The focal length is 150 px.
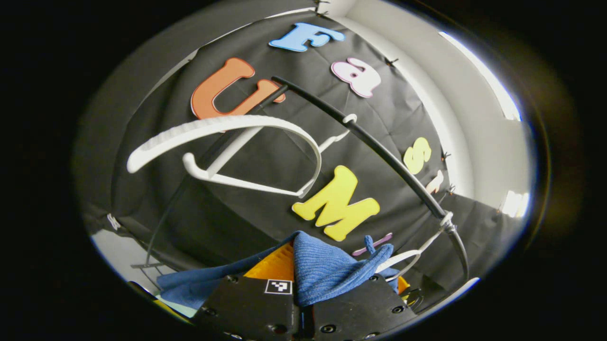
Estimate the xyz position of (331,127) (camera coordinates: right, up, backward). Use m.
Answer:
(0.100, 0.174, -0.486)

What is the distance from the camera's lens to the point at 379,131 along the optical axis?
528mm

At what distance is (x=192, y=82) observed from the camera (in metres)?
0.324

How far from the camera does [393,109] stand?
0.527m

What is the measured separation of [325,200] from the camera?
510 mm

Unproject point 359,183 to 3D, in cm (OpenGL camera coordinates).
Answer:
(21.5, -4.3, -53.8)

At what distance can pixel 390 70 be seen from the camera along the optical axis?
0.488m

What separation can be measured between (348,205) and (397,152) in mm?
343

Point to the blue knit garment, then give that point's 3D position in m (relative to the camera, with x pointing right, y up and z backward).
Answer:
(326, 270), at (0.016, -0.071, -0.077)

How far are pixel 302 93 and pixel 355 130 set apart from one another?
0.121 m

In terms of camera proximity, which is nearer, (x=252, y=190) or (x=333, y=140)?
(x=333, y=140)

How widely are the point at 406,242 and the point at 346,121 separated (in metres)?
1.024

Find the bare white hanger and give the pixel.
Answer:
[227,156]

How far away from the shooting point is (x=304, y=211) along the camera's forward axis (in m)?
0.506

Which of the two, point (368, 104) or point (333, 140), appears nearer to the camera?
point (333, 140)

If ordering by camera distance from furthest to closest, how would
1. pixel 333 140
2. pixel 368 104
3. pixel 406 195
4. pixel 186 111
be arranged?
1. pixel 406 195
2. pixel 368 104
3. pixel 186 111
4. pixel 333 140

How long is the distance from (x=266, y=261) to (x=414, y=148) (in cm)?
77.7

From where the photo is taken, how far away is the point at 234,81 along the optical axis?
378 mm

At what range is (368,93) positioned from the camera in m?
0.487
